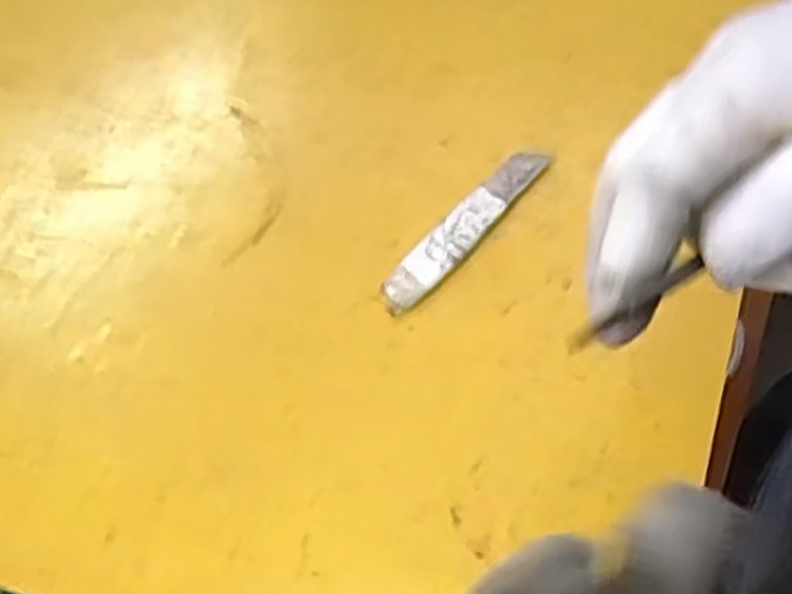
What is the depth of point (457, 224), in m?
0.474
